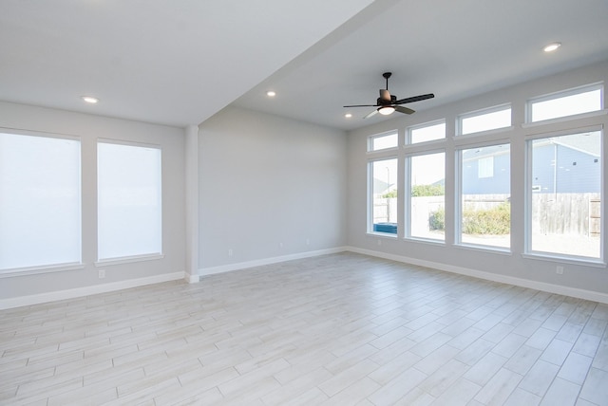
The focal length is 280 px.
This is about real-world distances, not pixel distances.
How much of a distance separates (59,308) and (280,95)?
4.56m

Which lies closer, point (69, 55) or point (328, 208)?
point (69, 55)

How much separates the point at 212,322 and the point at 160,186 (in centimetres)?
275

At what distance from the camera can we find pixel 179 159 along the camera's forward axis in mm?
4996

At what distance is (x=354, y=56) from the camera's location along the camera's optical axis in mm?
3611

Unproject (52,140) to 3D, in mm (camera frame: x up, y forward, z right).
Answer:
(903, 4020, -3647)

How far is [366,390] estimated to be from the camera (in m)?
2.07

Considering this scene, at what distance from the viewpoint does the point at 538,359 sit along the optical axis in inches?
98.0

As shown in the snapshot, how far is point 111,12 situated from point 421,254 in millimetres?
6135

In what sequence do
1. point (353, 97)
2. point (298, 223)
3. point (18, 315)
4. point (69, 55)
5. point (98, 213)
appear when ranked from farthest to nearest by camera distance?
1. point (298, 223)
2. point (353, 97)
3. point (98, 213)
4. point (18, 315)
5. point (69, 55)

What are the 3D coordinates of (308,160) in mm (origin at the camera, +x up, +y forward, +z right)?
(1047, 6859, 106)

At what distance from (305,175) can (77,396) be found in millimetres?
5500

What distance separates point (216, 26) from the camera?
2.09 m

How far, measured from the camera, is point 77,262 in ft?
13.6

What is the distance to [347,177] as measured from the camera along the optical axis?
25.4ft

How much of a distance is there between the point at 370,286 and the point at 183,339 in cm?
288

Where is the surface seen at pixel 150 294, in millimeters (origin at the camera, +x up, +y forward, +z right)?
(-1389, 4195, -2324)

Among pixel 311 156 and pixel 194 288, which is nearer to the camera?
pixel 194 288

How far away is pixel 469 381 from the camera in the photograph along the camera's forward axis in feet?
7.14

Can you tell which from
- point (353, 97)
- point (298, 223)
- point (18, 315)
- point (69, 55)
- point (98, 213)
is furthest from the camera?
point (298, 223)

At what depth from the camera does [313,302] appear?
3.89 m

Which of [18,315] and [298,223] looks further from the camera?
[298,223]

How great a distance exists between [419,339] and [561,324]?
5.84ft
